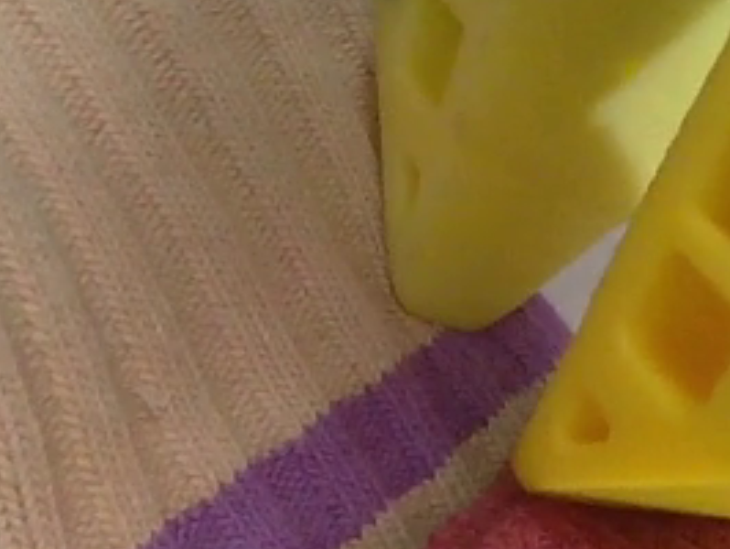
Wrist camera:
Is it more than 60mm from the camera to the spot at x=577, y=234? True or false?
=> True.
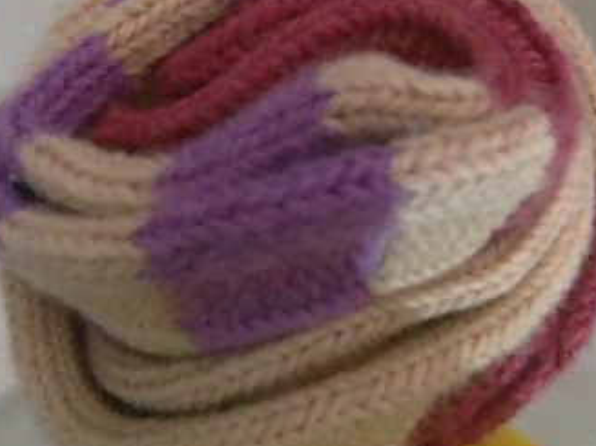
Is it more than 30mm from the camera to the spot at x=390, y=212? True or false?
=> True.
